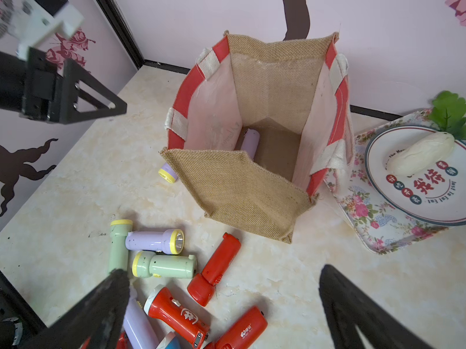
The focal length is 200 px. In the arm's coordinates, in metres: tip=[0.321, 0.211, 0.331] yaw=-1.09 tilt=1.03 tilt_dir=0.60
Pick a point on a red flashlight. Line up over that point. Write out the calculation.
Red flashlight: at (202, 284)
Going straight down, the gripper lands at: (255, 293)
Offset right in the picture ≈ -0.091 m
Offset up in the picture ≈ 0.011 m
Picture right, in the arm's axes = (cos(yaw), sin(yaw)) = (cos(-1.09), sin(-1.09)) = (0.462, -0.887)
Picture up, in the arm's axes = (-sin(yaw), cos(yaw)) = (0.887, 0.462)
Move = offset right × picture right + offset up × picture up = -0.091 × (0.462, -0.887) + 0.011 × (0.887, 0.462) = (-0.032, 0.086) m
Goal = tip + move = (0.321, 0.211) + (-0.032, 0.086) = (0.289, 0.297) m
Distance to move = √((-0.032)² + 0.086²) = 0.092 m
Lined up to begin with (within 0.02 m)? 0.092 ≥ 0.02, so no
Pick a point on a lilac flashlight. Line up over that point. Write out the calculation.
Lilac flashlight: at (167, 241)
Going straight down, the gripper lands at: (255, 293)
Offset right in the picture ≈ -0.166 m
Offset up in the picture ≈ 0.080 m
Picture right, in the arm's axes = (cos(yaw), sin(yaw)) = (cos(-1.09), sin(-1.09)) = (0.462, -0.887)
Picture up, in the arm's axes = (-sin(yaw), cos(yaw)) = (0.887, 0.462)
Move = offset right × picture right + offset up × picture up = -0.166 × (0.462, -0.887) + 0.080 × (0.887, 0.462) = (-0.006, 0.184) m
Goal = tip + move = (0.321, 0.211) + (-0.006, 0.184) = (0.315, 0.395) m
Distance to move = √((-0.006)² + 0.184²) = 0.184 m
Lined up to begin with (within 0.02 m)? 0.184 ≥ 0.02, so no
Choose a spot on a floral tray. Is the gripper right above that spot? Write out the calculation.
Floral tray: at (387, 229)
Going straight down, the gripper lands at: (255, 293)
Offset right in the picture ≈ 0.252 m
Offset up in the picture ≈ 0.098 m
Picture right, in the arm's axes = (cos(yaw), sin(yaw)) = (cos(-1.09), sin(-1.09)) = (0.462, -0.887)
Picture up, in the arm's axes = (-sin(yaw), cos(yaw)) = (0.887, 0.462)
Move = offset right × picture right + offset up × picture up = 0.252 × (0.462, -0.887) + 0.098 × (0.887, 0.462) = (0.203, -0.178) m
Goal = tip + move = (0.321, 0.211) + (0.203, -0.178) = (0.524, 0.033) m
Distance to move = √(0.203² + (-0.178)²) = 0.270 m
Lined up (within 0.02 m)? 0.270 ≥ 0.02, so no
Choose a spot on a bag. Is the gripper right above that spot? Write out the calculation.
Bag: at (274, 87)
Going straight down, the gripper lands at: (255, 293)
Offset right in the picture ≈ 0.065 m
Offset up in the picture ≈ 0.303 m
Picture right, in the arm's axes = (cos(yaw), sin(yaw)) = (cos(-1.09), sin(-1.09)) = (0.462, -0.887)
Picture up, in the arm's axes = (-sin(yaw), cos(yaw)) = (0.887, 0.462)
Move = offset right × picture right + offset up × picture up = 0.065 × (0.462, -0.887) + 0.303 × (0.887, 0.462) = (0.299, 0.082) m
Goal = tip + move = (0.321, 0.211) + (0.299, 0.082) = (0.620, 0.293) m
Distance to move = √(0.299² + 0.082²) = 0.310 m
Lined up (within 0.02 m)? 0.310 ≥ 0.02, so no
